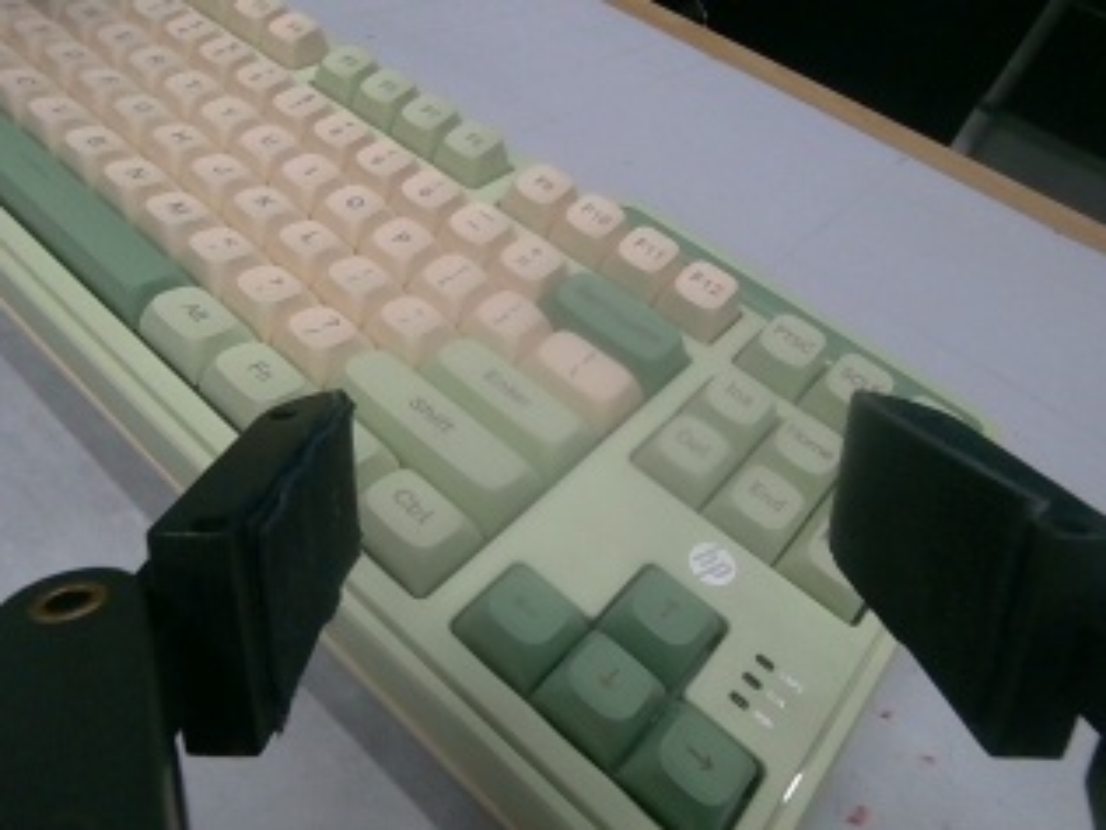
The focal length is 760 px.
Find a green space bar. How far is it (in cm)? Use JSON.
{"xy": [124, 271], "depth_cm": 17.5}
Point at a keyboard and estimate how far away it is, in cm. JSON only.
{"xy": [243, 218], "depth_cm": 19.7}
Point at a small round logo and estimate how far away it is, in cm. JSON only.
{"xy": [712, 565], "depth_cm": 15.6}
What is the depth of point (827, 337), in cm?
21.3
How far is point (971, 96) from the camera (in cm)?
143.4
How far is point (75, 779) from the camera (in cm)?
4.9
